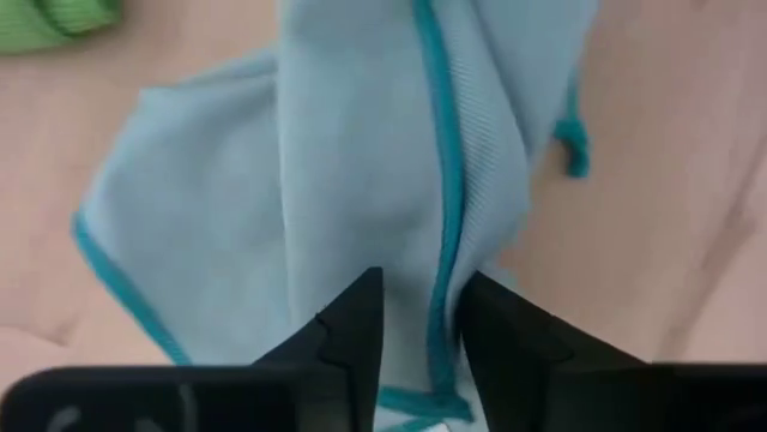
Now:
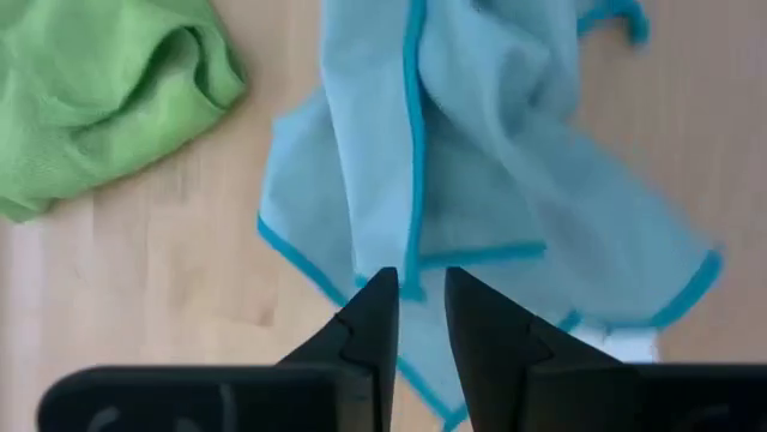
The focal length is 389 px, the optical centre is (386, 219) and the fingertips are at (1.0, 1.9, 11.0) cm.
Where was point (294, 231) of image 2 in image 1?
[126, 247]
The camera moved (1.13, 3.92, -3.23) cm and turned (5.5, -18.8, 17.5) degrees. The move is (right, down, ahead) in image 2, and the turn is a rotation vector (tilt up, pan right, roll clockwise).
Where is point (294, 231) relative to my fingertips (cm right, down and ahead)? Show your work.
Match in image 1: (126, 247)
Lens distortion: small
Without the rotation = (126, 247) rotated by (-5.5, 18.8, -17.5) degrees = (300, 328)
Shift in y = 328 - 231 = 97 px
Pixels from centre = 328 - 219 = 109 px
Depth = (focal length * move down - pixels from centre * move ahead) / shift = (389 * 3.92 - 109 * (-3.23)) / 97 = (1524.88 - (-352.07)) / 97 = 1876.95 / 97 = 19.4 cm
Right of the camera = (x - centre x) * depth / focal length = (294 - 386) * 19.4 / 389 = -4.6 cm
Down from the camera = (y - centre y) * depth / focal length = (231 - 219) * 19.4 / 389 = 0.6 cm
From the fingertips = (right, down, depth) - fingertips = (-4.6, 0.6, 19.4) - (1.0, 1.9, 11.0) = (-5.6, -1.3, 8.4) cm
Between the fingers? no
